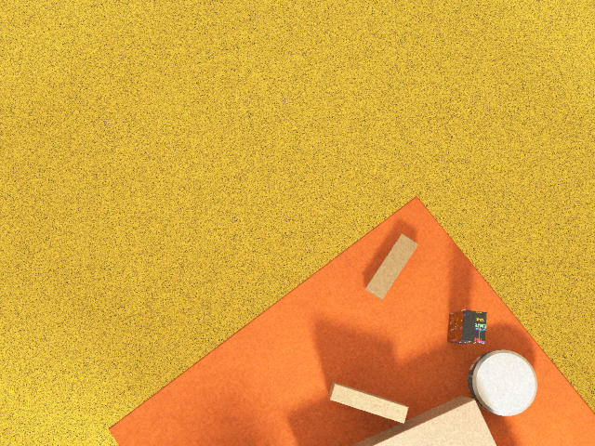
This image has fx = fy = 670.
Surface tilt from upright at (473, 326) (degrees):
90°
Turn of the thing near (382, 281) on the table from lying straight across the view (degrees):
56°
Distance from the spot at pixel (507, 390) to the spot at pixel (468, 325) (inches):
5 inches
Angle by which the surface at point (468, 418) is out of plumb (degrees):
90°
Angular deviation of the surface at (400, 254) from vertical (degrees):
90°
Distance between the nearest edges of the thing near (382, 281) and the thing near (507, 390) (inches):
6 inches
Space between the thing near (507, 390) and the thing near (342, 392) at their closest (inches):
4 inches
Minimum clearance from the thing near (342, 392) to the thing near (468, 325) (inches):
4 inches
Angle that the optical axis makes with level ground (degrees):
79°
